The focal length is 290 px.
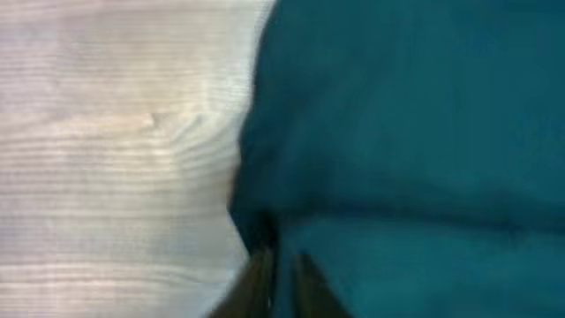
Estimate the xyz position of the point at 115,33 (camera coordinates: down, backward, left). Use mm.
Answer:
(-103, -231, 137)

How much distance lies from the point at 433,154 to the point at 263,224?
0.484ft

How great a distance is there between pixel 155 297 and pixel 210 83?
0.587 ft

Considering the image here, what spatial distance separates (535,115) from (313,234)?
199mm

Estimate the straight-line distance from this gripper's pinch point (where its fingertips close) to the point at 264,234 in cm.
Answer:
13.8

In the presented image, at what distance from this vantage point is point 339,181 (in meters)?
0.230

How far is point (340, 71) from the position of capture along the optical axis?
231 millimetres

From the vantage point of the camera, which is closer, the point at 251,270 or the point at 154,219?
the point at 251,270

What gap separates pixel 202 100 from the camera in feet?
0.756

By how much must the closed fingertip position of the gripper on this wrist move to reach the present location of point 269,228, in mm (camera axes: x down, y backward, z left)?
(21, -135, 10)

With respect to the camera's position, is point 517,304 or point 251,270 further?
point 517,304

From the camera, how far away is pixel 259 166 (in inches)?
9.06

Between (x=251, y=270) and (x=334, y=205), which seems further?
(x=334, y=205)

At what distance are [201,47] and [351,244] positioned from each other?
7.80 inches

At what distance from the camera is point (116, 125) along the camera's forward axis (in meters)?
0.231

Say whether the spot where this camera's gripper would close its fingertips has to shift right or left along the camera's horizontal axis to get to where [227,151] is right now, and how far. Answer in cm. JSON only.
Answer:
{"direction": "left", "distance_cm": 4.4}

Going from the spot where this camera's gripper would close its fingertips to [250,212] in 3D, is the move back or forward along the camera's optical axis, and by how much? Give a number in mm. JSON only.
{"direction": "forward", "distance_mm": 135}

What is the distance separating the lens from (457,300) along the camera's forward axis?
0.226m

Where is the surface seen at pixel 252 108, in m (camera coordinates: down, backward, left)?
(-0.041, -0.230, 0.025)

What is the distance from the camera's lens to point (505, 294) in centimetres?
22.5

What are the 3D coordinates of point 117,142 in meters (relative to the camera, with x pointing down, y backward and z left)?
(-0.014, -0.231, 0.134)

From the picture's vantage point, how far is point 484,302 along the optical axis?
0.225 metres

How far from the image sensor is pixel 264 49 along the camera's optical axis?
230 millimetres

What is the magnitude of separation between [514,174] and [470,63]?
0.311ft

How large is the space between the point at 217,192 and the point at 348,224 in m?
0.108
